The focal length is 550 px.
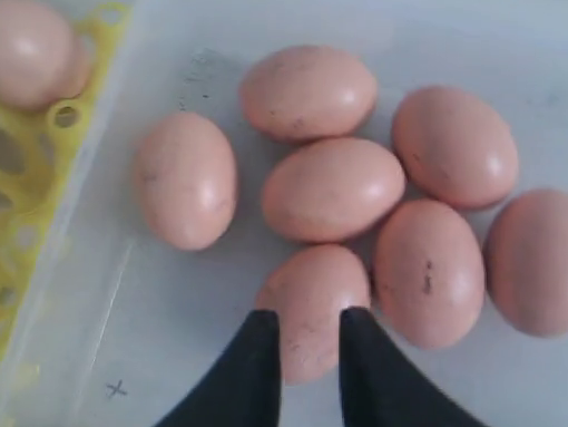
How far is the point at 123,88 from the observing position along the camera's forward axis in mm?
253

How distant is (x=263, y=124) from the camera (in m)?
0.222

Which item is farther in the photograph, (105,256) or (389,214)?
(105,256)

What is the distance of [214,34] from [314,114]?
91 millimetres

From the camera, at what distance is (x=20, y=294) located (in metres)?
0.215

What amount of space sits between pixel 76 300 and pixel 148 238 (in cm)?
4.0

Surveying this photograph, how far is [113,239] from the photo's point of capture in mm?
254

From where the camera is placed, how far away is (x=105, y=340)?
24.8cm

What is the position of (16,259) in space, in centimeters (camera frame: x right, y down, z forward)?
(-10.2, 1.7, 21.4)

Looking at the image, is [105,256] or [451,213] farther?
[105,256]

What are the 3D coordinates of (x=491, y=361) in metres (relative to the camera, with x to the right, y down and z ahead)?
(0.087, 0.062, 0.231)

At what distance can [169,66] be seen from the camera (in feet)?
0.882

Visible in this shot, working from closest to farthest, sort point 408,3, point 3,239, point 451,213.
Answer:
point 451,213, point 3,239, point 408,3

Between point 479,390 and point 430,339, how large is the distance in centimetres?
5.0

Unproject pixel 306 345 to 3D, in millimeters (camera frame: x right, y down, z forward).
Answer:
(8, 47, 196)

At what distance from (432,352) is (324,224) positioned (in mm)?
76

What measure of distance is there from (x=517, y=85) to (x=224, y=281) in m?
0.162

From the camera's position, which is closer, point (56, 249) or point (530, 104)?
point (56, 249)

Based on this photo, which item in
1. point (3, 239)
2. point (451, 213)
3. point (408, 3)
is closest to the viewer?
point (451, 213)

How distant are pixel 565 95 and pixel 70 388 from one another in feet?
0.842

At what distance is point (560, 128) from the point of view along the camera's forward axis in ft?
0.809

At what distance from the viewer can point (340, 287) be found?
0.652ft

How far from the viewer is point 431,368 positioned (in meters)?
0.231
